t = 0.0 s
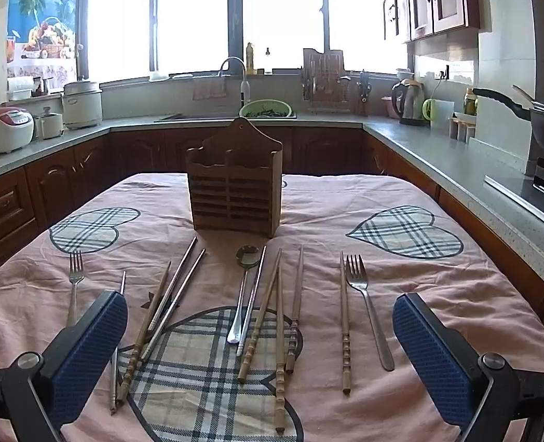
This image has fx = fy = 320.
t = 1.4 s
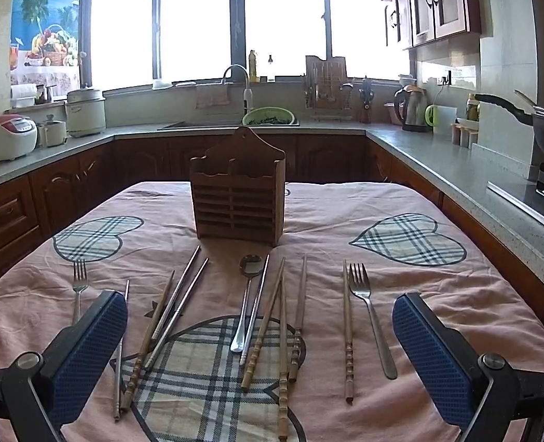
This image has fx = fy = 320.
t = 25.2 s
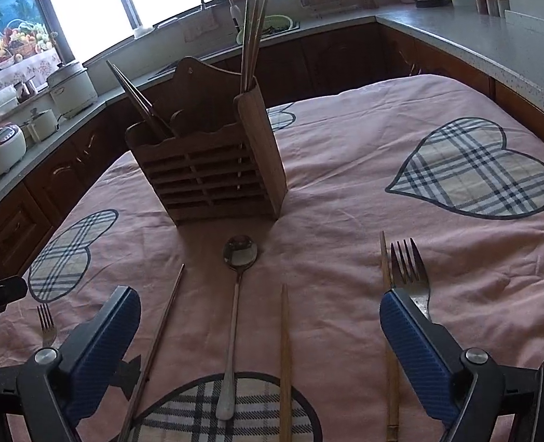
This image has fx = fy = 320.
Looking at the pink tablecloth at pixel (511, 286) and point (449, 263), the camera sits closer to the pink tablecloth at pixel (511, 286).
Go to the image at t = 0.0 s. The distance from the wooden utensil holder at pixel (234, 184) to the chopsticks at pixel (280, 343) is 256 mm.
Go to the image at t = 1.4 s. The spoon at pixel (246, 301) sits 362 mm from the camera.
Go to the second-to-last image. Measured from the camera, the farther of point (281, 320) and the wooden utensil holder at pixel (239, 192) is the wooden utensil holder at pixel (239, 192).
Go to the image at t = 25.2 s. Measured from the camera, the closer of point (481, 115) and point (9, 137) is point (481, 115).
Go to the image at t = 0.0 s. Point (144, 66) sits 2063 mm from the camera.
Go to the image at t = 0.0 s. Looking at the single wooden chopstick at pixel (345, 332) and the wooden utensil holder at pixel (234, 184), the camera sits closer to the single wooden chopstick.
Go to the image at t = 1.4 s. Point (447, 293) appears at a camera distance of 352 mm.
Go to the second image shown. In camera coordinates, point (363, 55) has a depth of 2011 mm.
